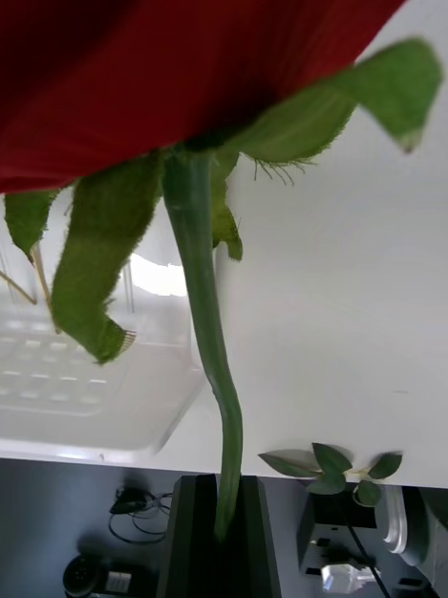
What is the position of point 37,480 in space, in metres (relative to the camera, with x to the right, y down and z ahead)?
(-0.985, 0.961, 1.955)

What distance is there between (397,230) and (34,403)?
31.7 centimetres

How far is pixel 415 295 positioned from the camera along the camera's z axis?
1.046 feet

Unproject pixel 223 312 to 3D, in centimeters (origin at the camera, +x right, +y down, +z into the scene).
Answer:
(-0.1, 1.2, 34.4)

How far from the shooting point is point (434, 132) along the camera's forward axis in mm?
254

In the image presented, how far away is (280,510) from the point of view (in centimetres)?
190.2

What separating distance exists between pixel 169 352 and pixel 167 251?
97 millimetres

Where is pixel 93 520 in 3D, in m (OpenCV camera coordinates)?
(-0.747, 1.268, 2.114)

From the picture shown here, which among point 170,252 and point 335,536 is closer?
point 170,252

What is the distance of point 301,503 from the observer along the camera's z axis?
1.858 meters

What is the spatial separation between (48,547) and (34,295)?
8.778 feet

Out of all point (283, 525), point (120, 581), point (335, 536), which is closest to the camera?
point (335, 536)

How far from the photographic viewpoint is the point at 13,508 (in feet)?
6.928

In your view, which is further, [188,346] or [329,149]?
[188,346]

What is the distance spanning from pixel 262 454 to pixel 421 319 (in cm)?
23.9

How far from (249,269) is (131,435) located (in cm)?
16.1

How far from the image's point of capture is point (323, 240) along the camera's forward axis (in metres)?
0.300

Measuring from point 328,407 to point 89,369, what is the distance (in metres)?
0.243

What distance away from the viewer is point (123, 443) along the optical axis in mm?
270

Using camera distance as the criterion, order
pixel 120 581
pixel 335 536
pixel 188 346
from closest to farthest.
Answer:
pixel 188 346, pixel 335 536, pixel 120 581

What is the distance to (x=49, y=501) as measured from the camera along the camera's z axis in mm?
2046

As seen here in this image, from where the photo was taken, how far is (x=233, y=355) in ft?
1.208

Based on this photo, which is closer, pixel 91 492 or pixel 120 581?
pixel 91 492
